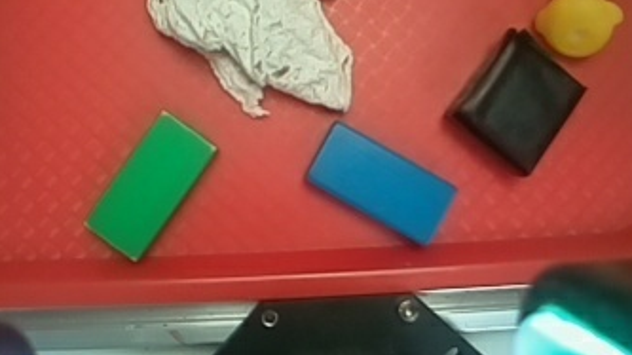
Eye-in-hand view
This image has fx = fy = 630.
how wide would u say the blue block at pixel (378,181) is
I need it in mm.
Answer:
31 millimeters.
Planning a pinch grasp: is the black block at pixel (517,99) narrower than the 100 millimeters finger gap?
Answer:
Yes.
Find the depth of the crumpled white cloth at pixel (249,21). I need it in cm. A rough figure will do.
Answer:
27 centimeters.
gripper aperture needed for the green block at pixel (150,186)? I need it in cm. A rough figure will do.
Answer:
3 centimeters.
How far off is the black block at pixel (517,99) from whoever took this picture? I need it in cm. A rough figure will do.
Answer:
27 centimeters.
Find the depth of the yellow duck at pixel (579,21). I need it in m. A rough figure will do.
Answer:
0.28 meters.
